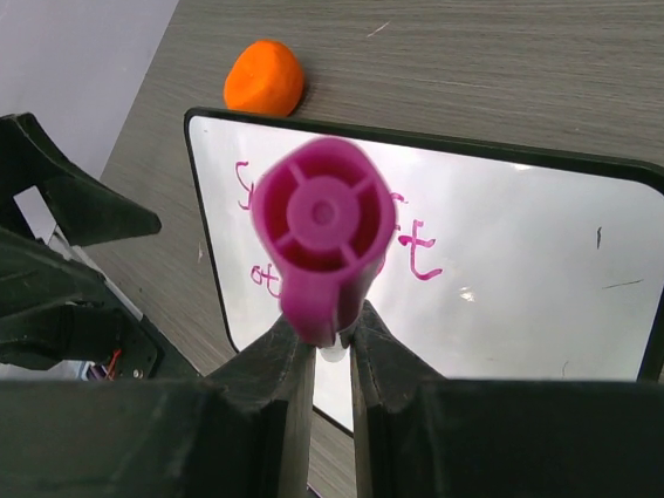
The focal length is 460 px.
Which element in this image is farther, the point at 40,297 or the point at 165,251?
the point at 165,251

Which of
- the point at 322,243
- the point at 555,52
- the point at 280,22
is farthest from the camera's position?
the point at 280,22

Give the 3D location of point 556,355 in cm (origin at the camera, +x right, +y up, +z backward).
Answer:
(9.2, -4.3, -18.4)

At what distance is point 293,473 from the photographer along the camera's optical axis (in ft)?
0.261

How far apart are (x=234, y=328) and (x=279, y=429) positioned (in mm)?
327

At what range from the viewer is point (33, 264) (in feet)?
0.842

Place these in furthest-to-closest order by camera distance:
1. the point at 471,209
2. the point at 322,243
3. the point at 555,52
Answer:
the point at 555,52, the point at 471,209, the point at 322,243

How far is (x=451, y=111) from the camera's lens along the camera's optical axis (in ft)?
1.161

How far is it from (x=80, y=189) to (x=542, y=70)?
1.115ft

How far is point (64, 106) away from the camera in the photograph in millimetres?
683

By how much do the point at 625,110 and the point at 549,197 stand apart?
0.170 metres

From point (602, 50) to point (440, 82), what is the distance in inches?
4.54

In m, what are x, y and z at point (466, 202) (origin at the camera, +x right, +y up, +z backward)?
(0.054, 0.019, -0.183)

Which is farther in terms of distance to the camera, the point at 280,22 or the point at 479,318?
the point at 280,22

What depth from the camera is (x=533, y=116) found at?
0.313 m

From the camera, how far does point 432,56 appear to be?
14.87 inches

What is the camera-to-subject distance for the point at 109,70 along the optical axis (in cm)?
70.4

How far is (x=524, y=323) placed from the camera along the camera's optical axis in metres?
0.188

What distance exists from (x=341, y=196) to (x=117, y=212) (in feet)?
1.035

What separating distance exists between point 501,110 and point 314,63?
215 mm

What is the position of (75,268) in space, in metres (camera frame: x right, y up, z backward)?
(-0.146, -0.011, -0.262)

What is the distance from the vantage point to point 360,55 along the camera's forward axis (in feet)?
1.410

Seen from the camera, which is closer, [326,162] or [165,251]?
[326,162]
